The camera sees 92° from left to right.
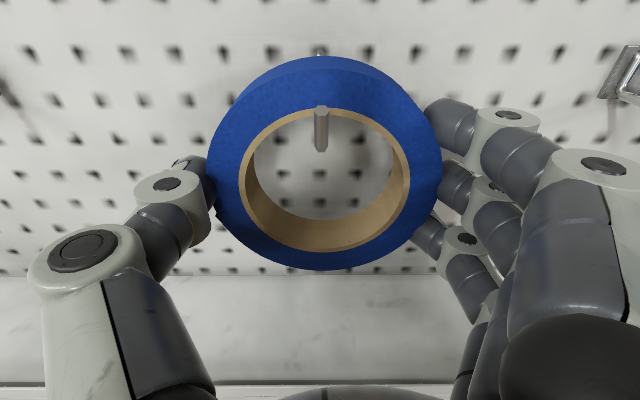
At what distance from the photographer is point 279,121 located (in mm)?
130

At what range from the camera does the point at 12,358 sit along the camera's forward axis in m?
0.220

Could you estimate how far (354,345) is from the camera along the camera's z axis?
0.228 meters

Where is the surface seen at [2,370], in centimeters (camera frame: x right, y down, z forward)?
(-21.9, 11.8, 21.4)

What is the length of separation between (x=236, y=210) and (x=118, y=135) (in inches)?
3.99

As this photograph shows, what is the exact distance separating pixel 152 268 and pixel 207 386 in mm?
50

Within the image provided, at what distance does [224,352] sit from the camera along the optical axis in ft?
0.734

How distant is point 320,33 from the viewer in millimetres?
159

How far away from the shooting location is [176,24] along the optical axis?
0.156 meters

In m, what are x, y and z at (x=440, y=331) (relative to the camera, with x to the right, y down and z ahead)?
(0.092, 0.100, 0.236)

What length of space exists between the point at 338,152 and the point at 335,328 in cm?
13.5

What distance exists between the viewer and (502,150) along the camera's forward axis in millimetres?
104

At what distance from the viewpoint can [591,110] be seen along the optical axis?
185mm

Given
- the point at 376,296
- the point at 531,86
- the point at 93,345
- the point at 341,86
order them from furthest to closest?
1. the point at 376,296
2. the point at 531,86
3. the point at 341,86
4. the point at 93,345

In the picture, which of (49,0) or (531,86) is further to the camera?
(531,86)

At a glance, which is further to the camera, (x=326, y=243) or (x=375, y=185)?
(x=375, y=185)

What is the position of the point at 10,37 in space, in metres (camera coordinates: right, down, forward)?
(-0.158, -0.083, 0.159)

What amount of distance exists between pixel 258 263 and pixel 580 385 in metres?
0.248

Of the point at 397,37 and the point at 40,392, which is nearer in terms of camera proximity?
the point at 397,37

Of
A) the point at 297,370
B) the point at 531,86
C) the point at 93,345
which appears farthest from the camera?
the point at 297,370

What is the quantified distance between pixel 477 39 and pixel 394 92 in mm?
76

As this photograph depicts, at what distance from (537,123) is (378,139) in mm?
96

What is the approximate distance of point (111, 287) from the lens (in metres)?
0.081
